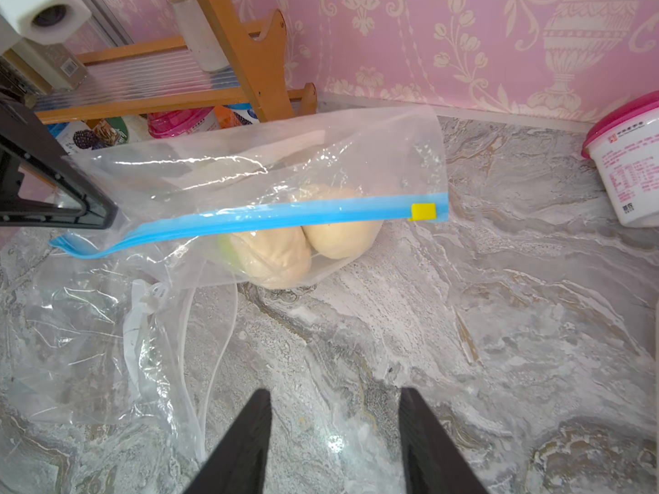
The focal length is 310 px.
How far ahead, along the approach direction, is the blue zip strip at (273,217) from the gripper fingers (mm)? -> Looks like 98 mm.
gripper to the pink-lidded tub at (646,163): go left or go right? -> Right, I think.
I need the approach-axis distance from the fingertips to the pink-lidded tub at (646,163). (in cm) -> Estimated 24.7 cm.
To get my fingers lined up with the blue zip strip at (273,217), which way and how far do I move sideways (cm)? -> 3.5 cm to the left.
